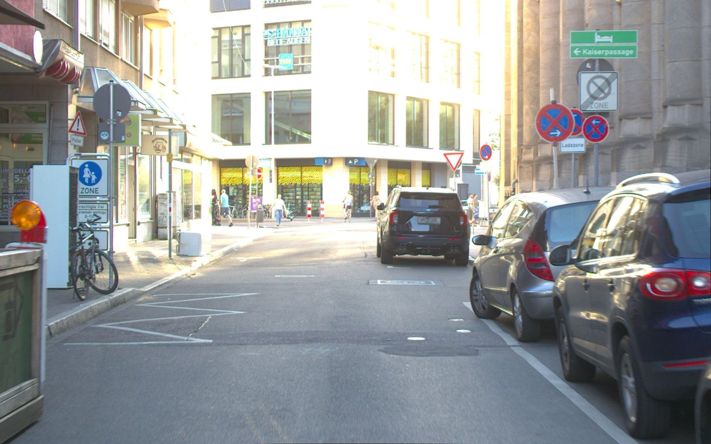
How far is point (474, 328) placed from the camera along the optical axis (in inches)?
588

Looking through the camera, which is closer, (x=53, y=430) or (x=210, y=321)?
(x=53, y=430)

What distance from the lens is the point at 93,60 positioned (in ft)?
88.3

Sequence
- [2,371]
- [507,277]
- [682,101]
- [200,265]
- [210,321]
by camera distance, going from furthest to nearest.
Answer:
[200,265], [682,101], [210,321], [507,277], [2,371]

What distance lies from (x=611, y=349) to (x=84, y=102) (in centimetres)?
2059

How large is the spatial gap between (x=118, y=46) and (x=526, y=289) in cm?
2154

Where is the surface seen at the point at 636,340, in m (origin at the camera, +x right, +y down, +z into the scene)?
(1.88, 0.81, 8.42)

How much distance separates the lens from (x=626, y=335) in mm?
8411

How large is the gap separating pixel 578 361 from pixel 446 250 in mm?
17317

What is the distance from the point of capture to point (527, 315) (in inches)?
536

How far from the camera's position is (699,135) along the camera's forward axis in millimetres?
20100

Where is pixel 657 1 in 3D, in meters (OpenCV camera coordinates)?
(5.66, -3.99, 23.57)

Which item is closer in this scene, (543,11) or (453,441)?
(453,441)

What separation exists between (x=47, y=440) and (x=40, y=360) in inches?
26.3

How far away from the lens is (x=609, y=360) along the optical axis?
902cm

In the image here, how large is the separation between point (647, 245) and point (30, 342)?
4056 mm

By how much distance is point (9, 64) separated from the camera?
23666mm

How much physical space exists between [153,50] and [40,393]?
29.6m

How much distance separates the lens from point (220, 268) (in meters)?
26.8

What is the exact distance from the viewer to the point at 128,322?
15.5 meters

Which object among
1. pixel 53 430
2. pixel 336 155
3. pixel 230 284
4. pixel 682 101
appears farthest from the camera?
pixel 336 155

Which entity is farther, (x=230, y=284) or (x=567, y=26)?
(x=567, y=26)

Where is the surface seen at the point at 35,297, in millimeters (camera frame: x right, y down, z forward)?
(-2134, 531, 8518)
